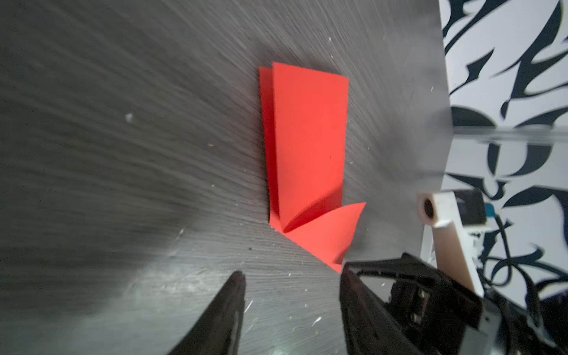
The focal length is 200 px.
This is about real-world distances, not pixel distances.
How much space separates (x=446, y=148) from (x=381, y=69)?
574 millimetres

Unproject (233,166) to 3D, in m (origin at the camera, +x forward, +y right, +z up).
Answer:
(0.124, -0.035, 0.002)

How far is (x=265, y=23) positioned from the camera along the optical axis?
0.125 m

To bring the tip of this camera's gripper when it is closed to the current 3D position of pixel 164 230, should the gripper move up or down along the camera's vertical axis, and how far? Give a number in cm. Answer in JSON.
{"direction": "up", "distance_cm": 2.2}

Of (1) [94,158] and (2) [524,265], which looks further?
(2) [524,265]

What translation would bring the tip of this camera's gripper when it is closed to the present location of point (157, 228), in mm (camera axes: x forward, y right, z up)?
(5, -66, 24)

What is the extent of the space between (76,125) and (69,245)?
0.146ft

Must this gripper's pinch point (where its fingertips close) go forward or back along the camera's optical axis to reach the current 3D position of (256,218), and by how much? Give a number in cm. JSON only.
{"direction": "forward", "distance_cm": 4.8}

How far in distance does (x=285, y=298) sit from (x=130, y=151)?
0.160 meters

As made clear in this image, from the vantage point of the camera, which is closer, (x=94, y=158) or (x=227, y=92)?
(x=94, y=158)

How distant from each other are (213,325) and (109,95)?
0.299 feet

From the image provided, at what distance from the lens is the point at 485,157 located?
0.677 meters

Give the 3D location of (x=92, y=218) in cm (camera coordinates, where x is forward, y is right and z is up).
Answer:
(8.2, -8.2, -1.9)

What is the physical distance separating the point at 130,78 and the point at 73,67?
0.017 m

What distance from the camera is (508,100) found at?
0.557 meters

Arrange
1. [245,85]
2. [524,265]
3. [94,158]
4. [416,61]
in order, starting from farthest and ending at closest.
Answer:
[524,265] > [416,61] > [245,85] > [94,158]

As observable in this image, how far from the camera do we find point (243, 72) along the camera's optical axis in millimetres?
119

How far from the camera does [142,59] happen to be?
0.086 m

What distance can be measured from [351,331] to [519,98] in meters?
0.799

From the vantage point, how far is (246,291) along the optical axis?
0.475ft

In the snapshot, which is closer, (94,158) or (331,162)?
(94,158)

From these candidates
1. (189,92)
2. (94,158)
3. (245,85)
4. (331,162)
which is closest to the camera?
(94,158)

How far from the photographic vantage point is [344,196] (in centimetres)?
22.4

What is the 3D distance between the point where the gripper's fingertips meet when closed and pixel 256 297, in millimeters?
75

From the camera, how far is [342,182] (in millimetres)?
208

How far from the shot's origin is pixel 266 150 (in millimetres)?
139

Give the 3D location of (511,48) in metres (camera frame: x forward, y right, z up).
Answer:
(0.443, 0.497, 0.254)
